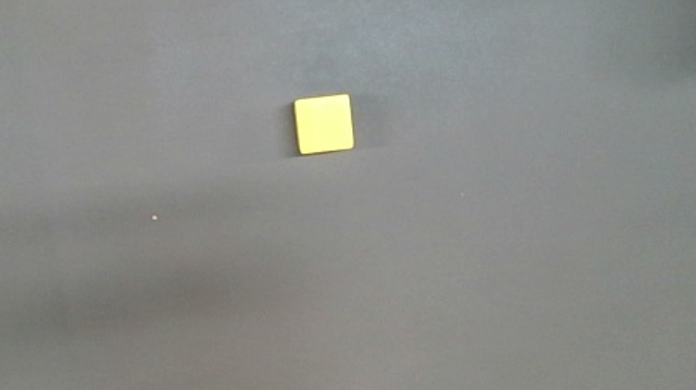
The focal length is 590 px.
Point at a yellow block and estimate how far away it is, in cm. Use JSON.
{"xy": [323, 119], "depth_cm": 52.8}
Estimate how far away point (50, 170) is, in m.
0.595
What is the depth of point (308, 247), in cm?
60.0
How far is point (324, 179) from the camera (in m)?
0.587
